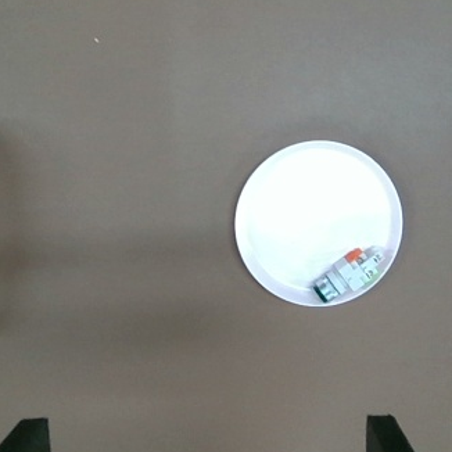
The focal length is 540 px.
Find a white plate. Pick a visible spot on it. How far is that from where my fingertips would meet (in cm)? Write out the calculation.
Where the fingertips would meet: at (209, 426), depth ≈ 16.4 cm
White plate: at (319, 200), depth ≈ 60.6 cm
Ahead = object depth − fingertip depth = 60.6 − 16.4 = 44.2 cm
Right of the fingertips ≈ 9.5 cm
Down from the fingertips ≈ -9.4 cm
Distance = √(ahead² + right² + down²) = √(44.2² + 9.5² + (-9.4)²) = 46.2 cm
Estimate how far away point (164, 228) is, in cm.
62.0
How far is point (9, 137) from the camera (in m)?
0.610
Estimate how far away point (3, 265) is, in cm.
63.1
